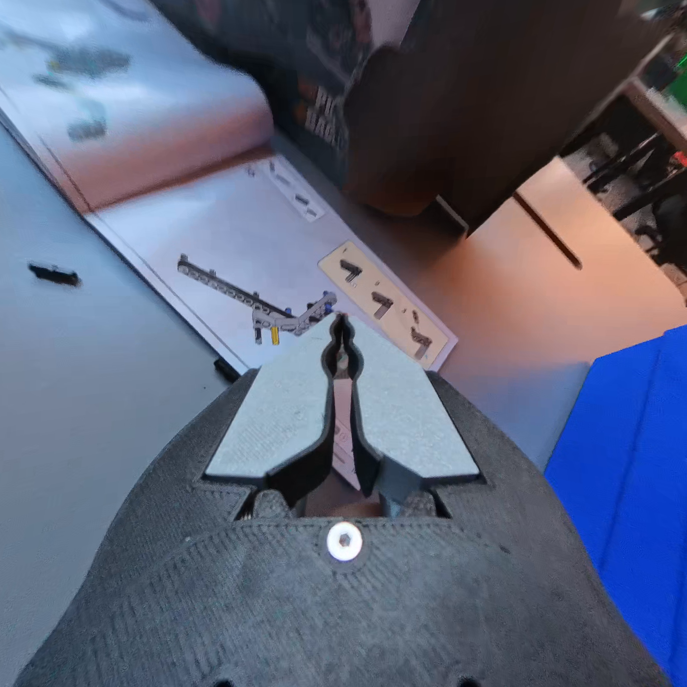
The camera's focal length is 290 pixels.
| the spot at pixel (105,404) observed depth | 4.9 inches. |
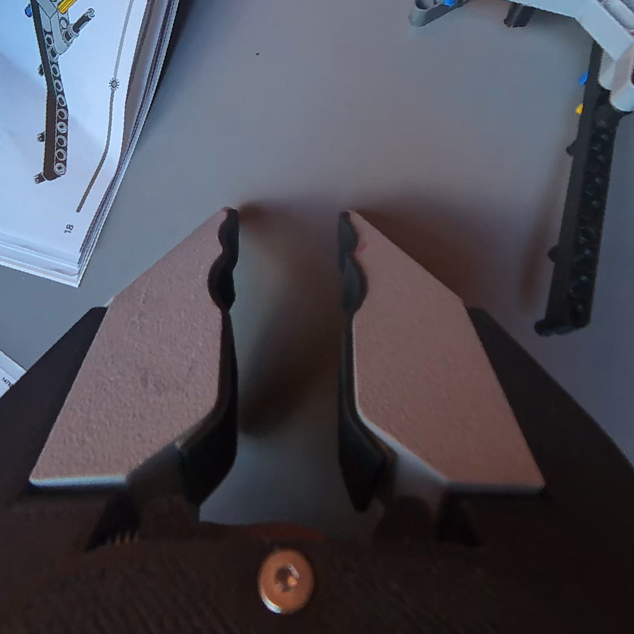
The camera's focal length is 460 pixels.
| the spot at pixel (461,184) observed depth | 6.2 inches. |
